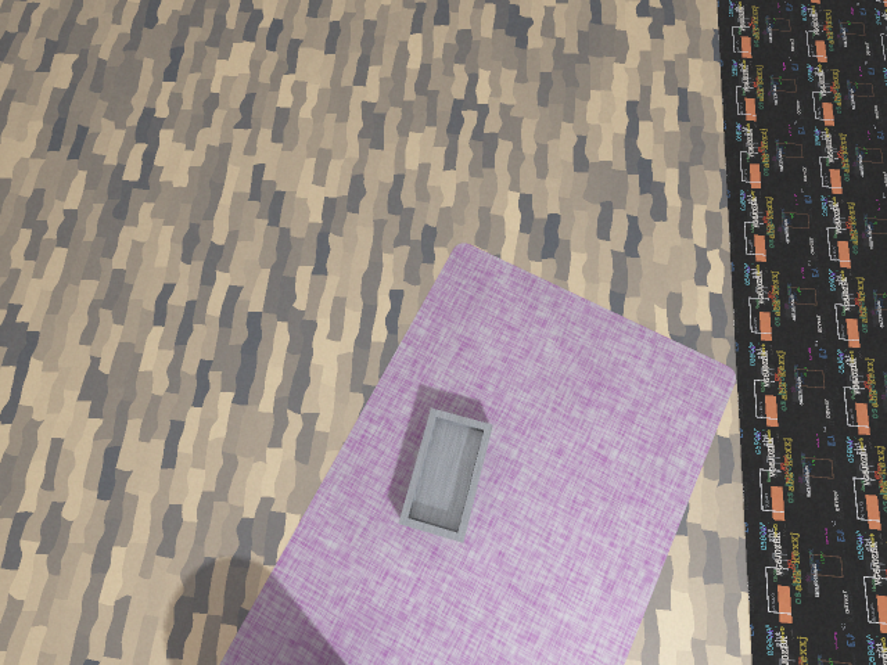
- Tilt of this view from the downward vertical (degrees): 16 degrees
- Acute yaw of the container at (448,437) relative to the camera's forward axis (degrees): 20 degrees
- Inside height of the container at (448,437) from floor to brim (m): 0.018 meters
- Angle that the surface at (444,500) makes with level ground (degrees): 0 degrees
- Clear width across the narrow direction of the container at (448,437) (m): 0.037 meters
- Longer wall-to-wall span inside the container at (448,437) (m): 0.075 meters
